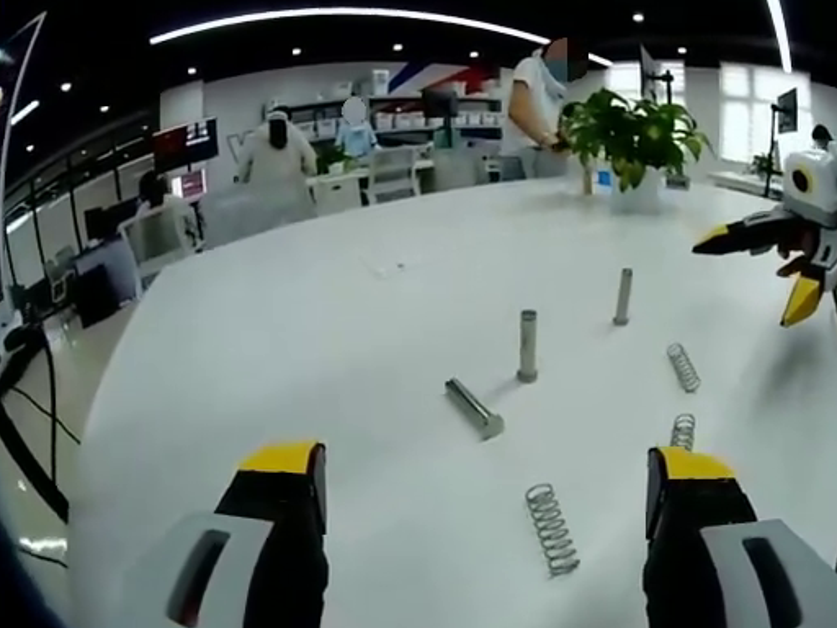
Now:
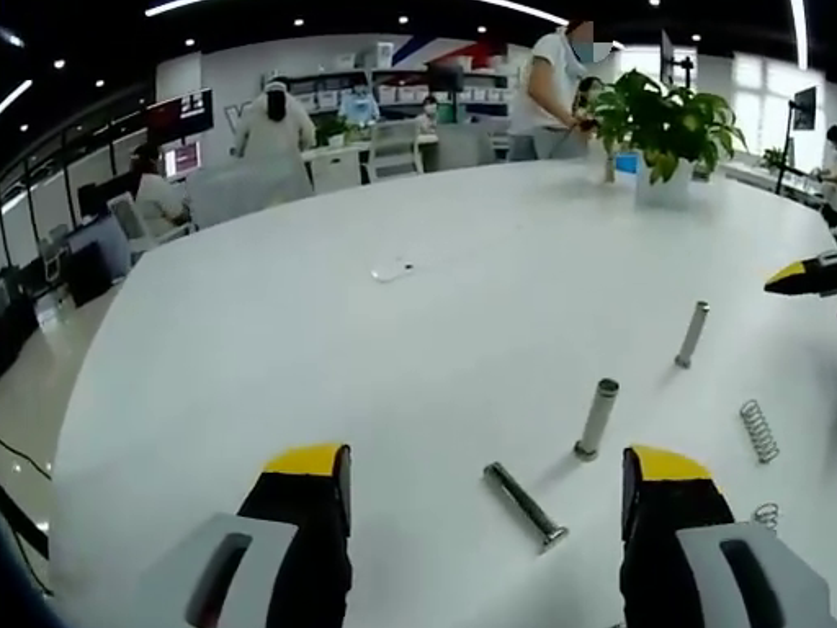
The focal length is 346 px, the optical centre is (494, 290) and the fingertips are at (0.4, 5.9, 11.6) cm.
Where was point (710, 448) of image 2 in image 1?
[641, 387]
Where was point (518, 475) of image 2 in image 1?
[469, 385]
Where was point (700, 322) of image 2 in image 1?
[627, 285]
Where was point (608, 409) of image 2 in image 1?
[533, 332]
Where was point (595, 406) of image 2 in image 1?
[523, 332]
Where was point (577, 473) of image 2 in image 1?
[518, 390]
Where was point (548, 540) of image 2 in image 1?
[487, 425]
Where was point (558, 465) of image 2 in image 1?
[502, 386]
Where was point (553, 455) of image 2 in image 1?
[499, 381]
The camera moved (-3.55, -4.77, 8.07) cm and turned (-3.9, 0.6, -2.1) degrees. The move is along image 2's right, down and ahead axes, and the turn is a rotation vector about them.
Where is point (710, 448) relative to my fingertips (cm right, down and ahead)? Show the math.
Same point in image 1: (641, 387)
Lens distortion: too large to triangulate
Depth ~ 18.0 cm
Right of the camera ~ 14.4 cm
Down from the camera ~ 10.5 cm
From the fingertips = (right, down, depth) - fingertips = (14.4, 10.5, 18.0) - (0.4, 5.9, 11.6) = (14.0, 4.6, 6.4) cm
Between the fingers? no
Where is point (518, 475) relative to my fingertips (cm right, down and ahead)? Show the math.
Same point in image 1: (469, 385)
Lens distortion: too large to triangulate
Depth ~ 17.8 cm
Right of the camera ~ 1.4 cm
Down from the camera ~ 10.6 cm
From the fingertips = (right, down, depth) - fingertips = (1.4, 10.6, 17.8) - (0.4, 5.9, 11.6) = (1.0, 4.7, 6.2) cm
Between the fingers? no
